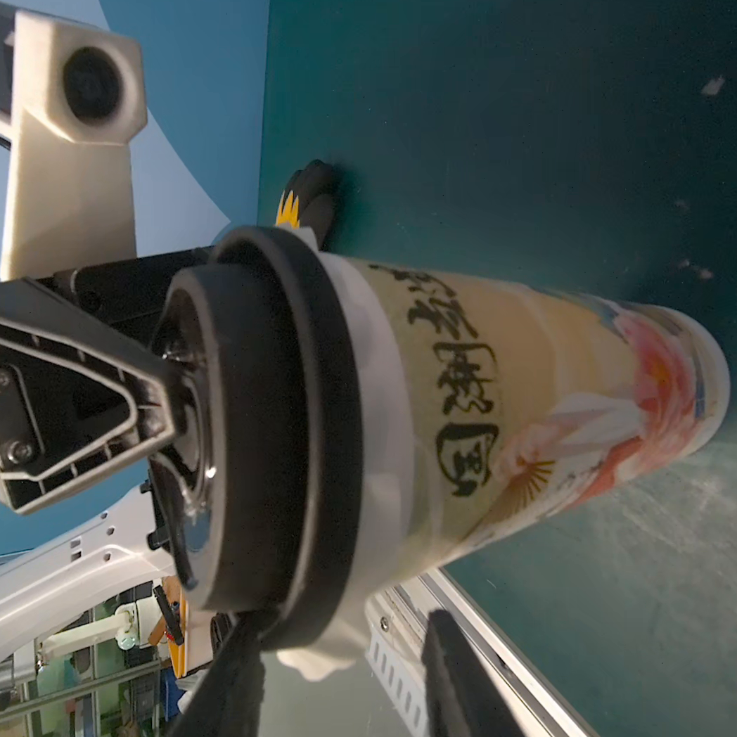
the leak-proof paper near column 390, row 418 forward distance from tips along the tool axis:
1.4 cm
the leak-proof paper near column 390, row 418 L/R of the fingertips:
right
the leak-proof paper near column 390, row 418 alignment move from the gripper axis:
1.1 cm to the right; 4.4 cm up
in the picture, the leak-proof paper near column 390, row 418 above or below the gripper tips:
above
